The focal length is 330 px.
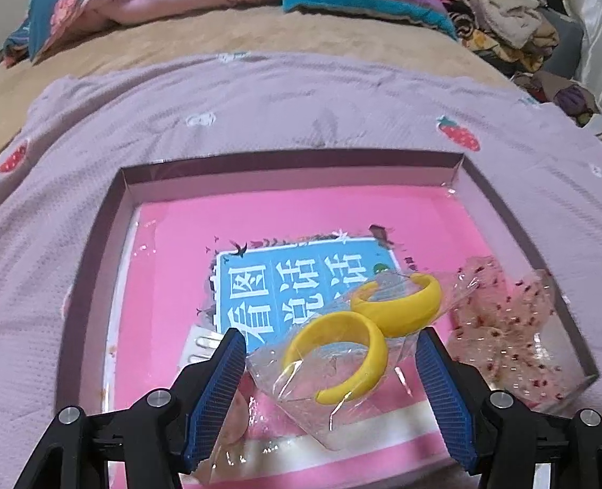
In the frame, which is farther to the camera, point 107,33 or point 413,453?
point 107,33

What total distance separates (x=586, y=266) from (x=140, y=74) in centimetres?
61.9

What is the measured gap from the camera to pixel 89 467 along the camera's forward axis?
51mm

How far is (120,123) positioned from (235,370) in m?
0.346

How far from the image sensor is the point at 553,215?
10.93 inches

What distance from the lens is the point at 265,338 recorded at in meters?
0.183

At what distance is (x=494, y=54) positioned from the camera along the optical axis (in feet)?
4.002

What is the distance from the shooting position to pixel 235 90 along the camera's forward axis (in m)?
0.386

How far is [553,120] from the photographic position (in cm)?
47.3

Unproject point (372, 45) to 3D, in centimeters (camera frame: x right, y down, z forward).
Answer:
(15.4, -45.8, 63.7)

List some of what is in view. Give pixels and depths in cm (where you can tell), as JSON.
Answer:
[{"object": "shallow box", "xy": [87, 278], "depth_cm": 17.1}, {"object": "clear plastic bag", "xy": [329, 384]}]

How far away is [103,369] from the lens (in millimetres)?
161

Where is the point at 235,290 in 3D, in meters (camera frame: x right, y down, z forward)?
(-0.042, 0.029, 0.203)

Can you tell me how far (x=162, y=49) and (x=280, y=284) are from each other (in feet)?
2.171

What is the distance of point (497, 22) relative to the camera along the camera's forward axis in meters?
1.104

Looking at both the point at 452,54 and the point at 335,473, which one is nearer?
the point at 335,473

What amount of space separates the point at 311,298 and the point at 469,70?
0.709 metres

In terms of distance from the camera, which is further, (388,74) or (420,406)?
(388,74)
